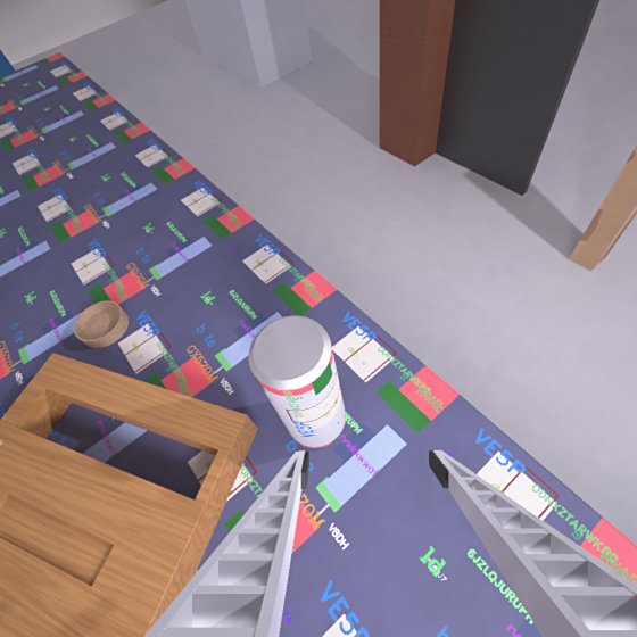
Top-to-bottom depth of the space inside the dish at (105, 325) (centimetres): 1
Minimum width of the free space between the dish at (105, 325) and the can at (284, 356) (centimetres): 22
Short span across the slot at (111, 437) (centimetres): 4
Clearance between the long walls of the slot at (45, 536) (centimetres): 3
